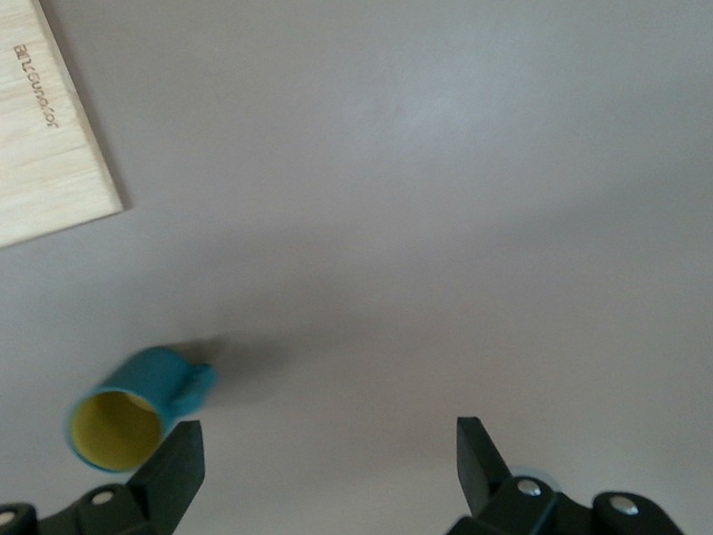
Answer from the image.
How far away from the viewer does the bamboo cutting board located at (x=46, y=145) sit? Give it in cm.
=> 38.5 cm
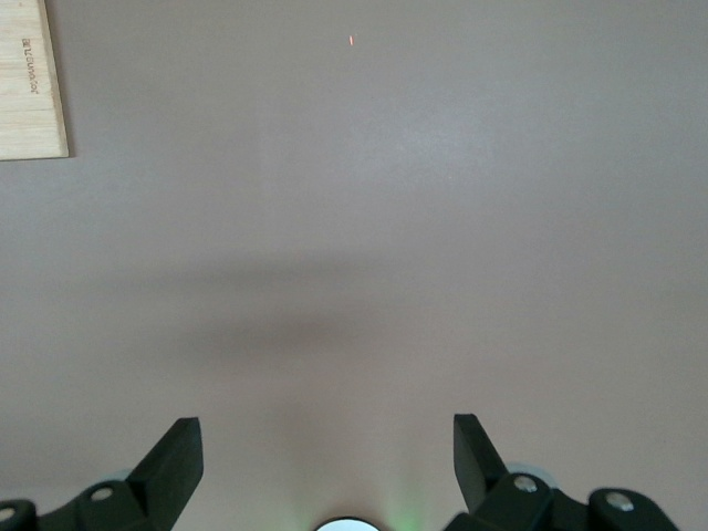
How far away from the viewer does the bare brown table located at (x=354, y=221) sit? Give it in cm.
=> 62.0 cm
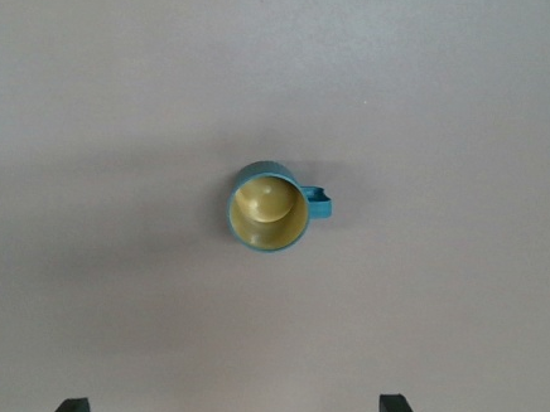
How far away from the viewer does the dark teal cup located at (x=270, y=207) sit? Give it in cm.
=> 57.4 cm
